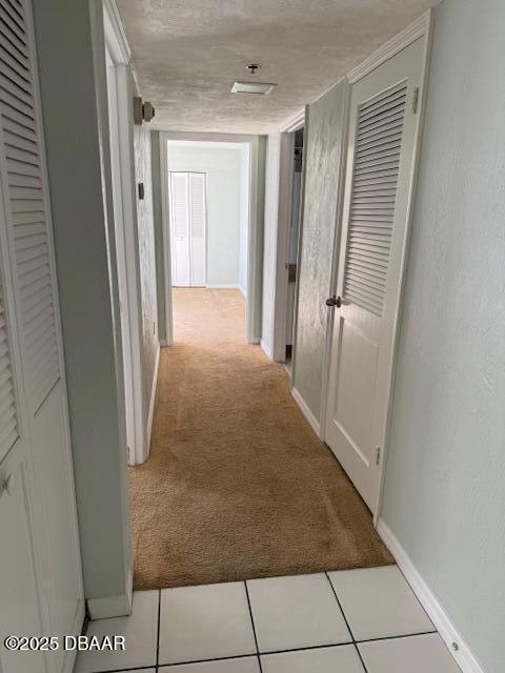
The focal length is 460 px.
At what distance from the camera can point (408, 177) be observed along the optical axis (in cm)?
176

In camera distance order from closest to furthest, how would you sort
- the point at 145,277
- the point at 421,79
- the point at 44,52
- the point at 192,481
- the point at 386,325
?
the point at 44,52
the point at 421,79
the point at 386,325
the point at 192,481
the point at 145,277

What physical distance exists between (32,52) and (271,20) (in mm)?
899

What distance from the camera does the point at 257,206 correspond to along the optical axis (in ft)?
14.7

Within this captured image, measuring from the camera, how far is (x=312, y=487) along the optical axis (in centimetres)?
240

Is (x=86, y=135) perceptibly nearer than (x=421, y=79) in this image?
Yes

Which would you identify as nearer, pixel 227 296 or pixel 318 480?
pixel 318 480

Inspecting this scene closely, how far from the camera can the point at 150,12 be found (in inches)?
62.8

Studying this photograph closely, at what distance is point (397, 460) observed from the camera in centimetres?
190

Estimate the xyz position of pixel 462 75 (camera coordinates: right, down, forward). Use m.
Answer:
(0.66, -0.82, 1.43)

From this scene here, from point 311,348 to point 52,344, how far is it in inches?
79.8

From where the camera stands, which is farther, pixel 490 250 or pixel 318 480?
pixel 318 480

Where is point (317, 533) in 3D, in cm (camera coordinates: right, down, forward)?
(29, 89, 206)

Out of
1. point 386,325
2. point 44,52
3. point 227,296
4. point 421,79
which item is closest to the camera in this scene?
point 44,52

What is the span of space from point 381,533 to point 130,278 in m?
1.71

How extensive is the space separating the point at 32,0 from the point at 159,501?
2.00 metres

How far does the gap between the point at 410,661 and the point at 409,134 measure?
1.86 meters

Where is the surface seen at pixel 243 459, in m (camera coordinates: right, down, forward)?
(-0.05, 0.71, 2.65)

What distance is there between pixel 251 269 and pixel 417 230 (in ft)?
9.92

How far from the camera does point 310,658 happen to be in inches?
58.9

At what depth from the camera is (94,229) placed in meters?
1.29

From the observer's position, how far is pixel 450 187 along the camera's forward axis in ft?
4.94

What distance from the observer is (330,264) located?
2.62 meters
